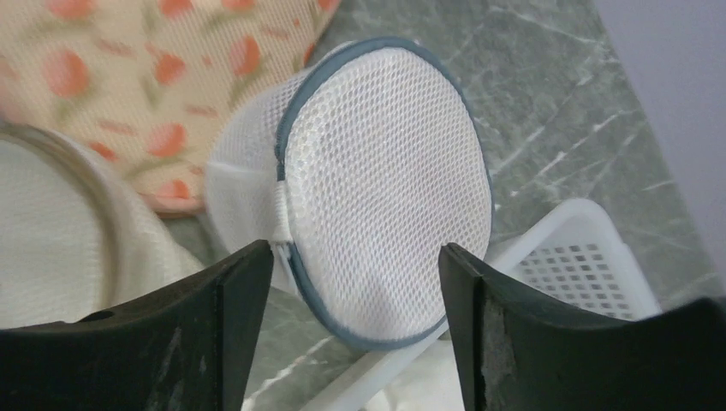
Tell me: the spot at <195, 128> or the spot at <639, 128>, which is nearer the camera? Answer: spot at <195, 128>
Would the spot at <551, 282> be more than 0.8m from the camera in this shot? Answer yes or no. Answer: no
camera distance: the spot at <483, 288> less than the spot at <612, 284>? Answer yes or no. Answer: yes
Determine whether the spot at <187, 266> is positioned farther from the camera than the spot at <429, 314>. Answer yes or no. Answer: yes
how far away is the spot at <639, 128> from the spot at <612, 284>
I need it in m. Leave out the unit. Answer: 0.278
